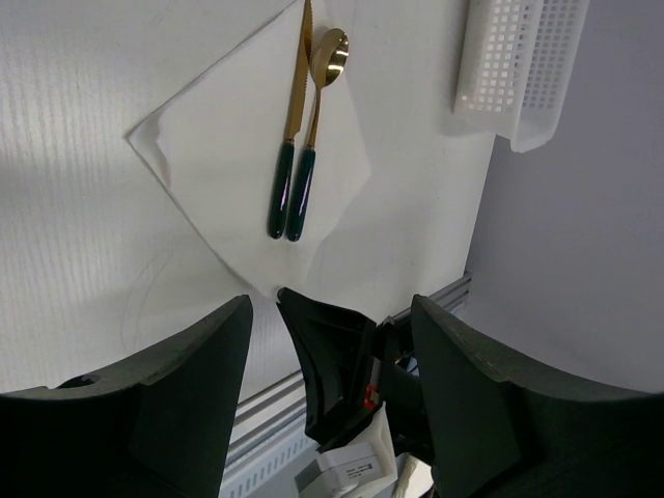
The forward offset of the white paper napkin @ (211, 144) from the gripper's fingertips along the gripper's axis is 0.161m.
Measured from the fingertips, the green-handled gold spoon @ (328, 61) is 0.256m away.
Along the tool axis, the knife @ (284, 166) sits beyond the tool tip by 0.196m.
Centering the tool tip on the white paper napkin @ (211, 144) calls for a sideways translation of 0.086m left.
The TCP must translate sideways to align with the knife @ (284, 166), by 0.041m left.
